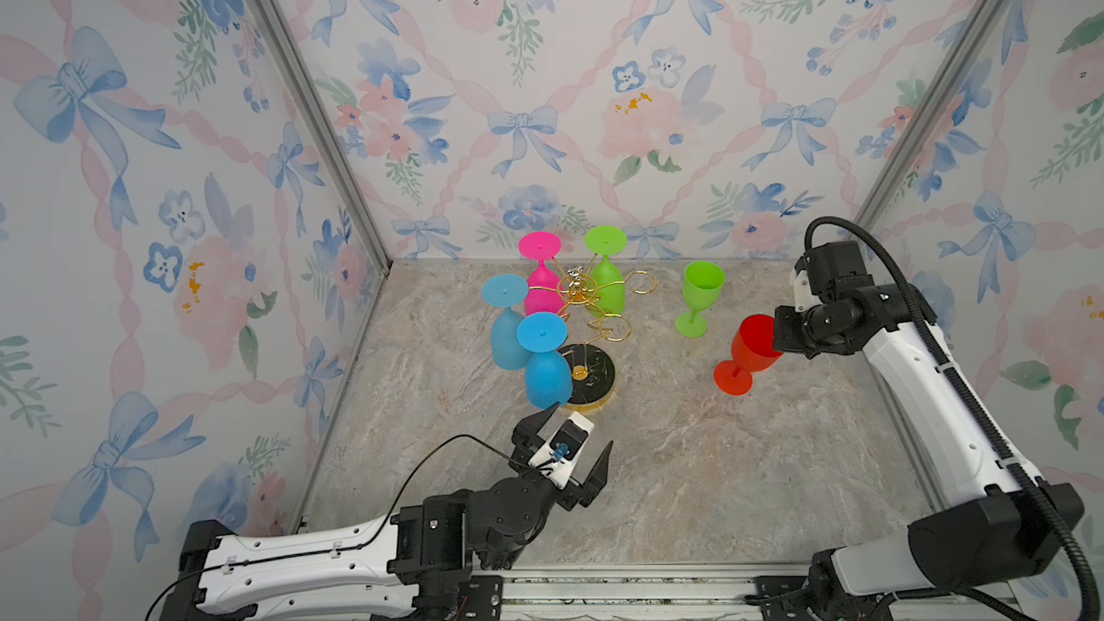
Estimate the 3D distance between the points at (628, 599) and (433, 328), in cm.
68.5
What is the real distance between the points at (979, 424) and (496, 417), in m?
0.763
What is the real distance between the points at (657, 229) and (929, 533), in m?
0.867
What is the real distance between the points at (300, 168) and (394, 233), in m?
0.290
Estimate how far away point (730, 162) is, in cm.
105.0
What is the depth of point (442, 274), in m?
1.213
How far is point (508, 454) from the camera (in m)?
0.915
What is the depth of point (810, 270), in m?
0.639
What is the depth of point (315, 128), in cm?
94.0
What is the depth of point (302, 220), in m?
0.926
